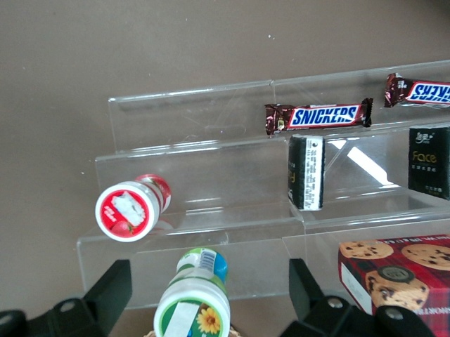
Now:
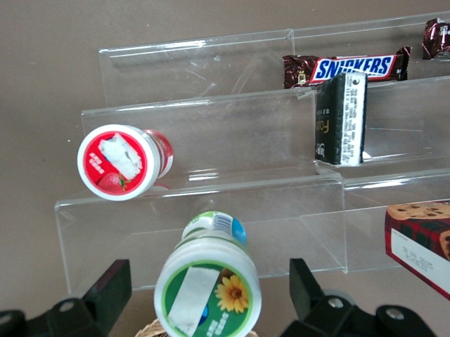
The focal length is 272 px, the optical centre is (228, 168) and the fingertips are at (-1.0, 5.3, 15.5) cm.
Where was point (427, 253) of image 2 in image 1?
[359, 286]
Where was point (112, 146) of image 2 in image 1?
[122, 201]
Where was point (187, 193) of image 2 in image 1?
[181, 232]
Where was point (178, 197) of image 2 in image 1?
[174, 235]
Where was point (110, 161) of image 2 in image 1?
[121, 212]
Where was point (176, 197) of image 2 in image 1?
[172, 235]
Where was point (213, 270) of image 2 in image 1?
[195, 304]
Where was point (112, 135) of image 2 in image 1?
[121, 193]
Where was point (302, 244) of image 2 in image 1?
[272, 273]
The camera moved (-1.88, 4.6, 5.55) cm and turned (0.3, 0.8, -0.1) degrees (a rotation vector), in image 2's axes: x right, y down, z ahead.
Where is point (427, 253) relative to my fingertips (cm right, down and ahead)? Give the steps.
Match in image 1: (359, 286)
Lens distortion: small
With the camera's turn undone = (359, 286) rotated by (-0.3, -0.8, 0.1) degrees = (354, 287)
Shift in x = 354 - 427 = -73 px
Pixels from centre = 354 - 228 = 126 px
Depth = (focal length * move right - pixels from centre * move ahead) / shift = (272 * (-1.88) - 126 * 5.55) / (-73) = (-511.36 - 699.3) / (-73) = -1210.66 / (-73) = 16.6 cm
Right of the camera: about 12.3 cm
Down from the camera: about 5.2 cm
From the fingertips = (right, down, depth) - fingertips = (12.3, 5.2, 16.6) - (-1.0, 5.3, 15.5) = (13.3, -0.1, 1.1) cm
If I closed now, would that point be between the fingertips? no
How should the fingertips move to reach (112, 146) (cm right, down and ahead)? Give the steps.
Match in image 1: (122, 201)
Lens distortion: small
With the camera's turn undone = (122, 201) rotated by (-0.3, -0.8, 0.1) degrees = (117, 202)
Shift in y = 202 - 146 = 56 px
Pixels from centre = 202 - 168 = 34 px
Depth = (focal length * move down - pixels from centre * move ahead) / shift = (272 * 4.6 - 34 * 5.55) / 56 = (1251.2 - 188.7) / 56 = 1062.5 / 56 = 19.0 cm
Right of the camera = (x - centre x) * depth / focal length = (112 - 228) * 19.0 / 272 = -8.1 cm
Down from the camera = (y - centre y) * depth / focal length = (146 - 168) * 19.0 / 272 = -1.5 cm
From the fingertips = (right, down, depth) - fingertips = (-8.1, -1.5, 19.0) - (-1.0, 5.3, 15.5) = (-7.1, -6.8, 3.5) cm
If I closed now, would that point be between the fingertips? no
